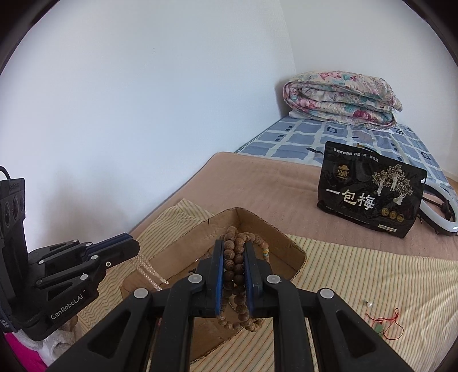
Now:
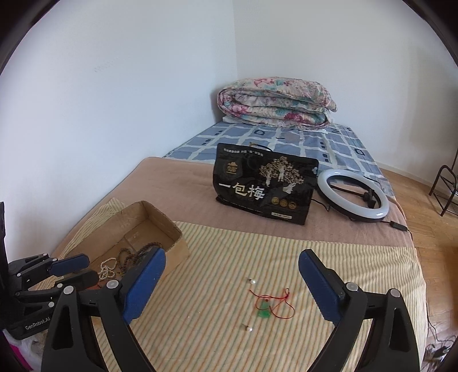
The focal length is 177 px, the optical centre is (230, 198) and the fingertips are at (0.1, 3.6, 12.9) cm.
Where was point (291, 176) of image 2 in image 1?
[402, 186]
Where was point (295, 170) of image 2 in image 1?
[407, 180]
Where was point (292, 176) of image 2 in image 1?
[403, 186]
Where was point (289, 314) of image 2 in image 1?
[397, 335]
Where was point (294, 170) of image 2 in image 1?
[406, 180]
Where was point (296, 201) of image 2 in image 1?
[404, 213]
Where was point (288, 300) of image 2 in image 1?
[397, 321]
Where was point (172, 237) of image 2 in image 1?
[280, 256]
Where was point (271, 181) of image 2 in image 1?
[383, 190]
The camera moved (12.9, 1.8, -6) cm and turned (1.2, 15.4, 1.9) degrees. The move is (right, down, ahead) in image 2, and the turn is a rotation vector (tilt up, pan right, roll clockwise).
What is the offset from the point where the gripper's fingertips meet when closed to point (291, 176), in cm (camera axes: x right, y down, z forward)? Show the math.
Same point in image 1: (402, 186)
Lens distortion: too large to triangulate
Depth by eye ≈ 35.0 cm
Right of the camera ≈ 12.7 cm
Down from the camera ≈ -4.7 cm
Offset = (right, down, depth) − fingertips = (12.7, -4.7, 35.0) − (0.1, 3.6, 12.9) = (12.6, -8.3, 22.1) cm
Between the fingers? no
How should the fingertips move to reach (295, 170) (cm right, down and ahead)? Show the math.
Same point in image 1: (407, 180)
Lens distortion: too large to triangulate
Depth by eye ≈ 34.0 cm
Right of the camera ≈ 13.3 cm
Down from the camera ≈ -5.8 cm
Offset = (right, down, depth) − fingertips = (13.3, -5.8, 34.0) − (0.1, 3.6, 12.9) = (13.2, -9.4, 21.1) cm
Between the fingers? no
